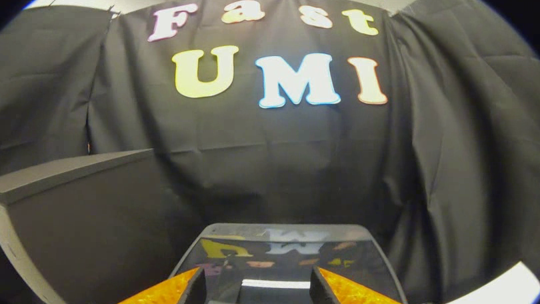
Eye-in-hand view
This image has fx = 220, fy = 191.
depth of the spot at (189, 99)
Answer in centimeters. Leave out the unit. 95.4
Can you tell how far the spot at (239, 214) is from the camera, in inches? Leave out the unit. 36.1
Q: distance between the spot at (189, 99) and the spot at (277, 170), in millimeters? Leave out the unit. 552
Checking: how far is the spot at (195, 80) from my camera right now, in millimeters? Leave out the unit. 959
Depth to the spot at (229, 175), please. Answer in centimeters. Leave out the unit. 92.7
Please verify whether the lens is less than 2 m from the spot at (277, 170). Yes.
